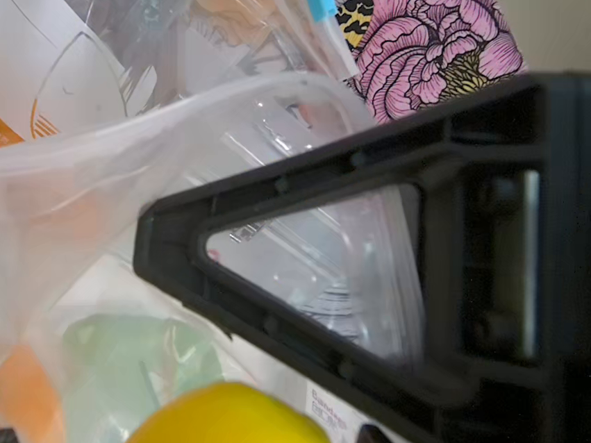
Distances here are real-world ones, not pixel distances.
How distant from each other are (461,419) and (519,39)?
0.287 ft

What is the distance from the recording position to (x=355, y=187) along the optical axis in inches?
3.89

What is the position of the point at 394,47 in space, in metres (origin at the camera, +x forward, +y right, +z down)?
(0.584, 0.111, -0.195)

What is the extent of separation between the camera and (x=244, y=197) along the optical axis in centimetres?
10.3

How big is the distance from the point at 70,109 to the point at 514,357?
0.25 meters

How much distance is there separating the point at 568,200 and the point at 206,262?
65mm

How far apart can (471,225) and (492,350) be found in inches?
0.82

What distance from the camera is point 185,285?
0.10 metres

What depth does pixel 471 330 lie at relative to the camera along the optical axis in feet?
0.31

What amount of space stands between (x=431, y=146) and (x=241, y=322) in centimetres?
4.9

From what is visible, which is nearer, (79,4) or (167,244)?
(167,244)

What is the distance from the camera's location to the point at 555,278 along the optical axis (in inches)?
3.41

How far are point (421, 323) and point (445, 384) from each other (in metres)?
0.01

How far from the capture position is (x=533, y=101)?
8.7 cm

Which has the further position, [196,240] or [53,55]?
[53,55]

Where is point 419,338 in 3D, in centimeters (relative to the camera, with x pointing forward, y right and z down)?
(10.4, 2.3, 2.2)

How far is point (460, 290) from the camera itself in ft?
0.31

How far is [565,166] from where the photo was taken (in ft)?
0.29

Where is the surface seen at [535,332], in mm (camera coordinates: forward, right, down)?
(87, 37, 16)

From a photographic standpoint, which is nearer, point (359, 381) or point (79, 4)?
point (359, 381)

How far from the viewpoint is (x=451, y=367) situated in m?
0.09
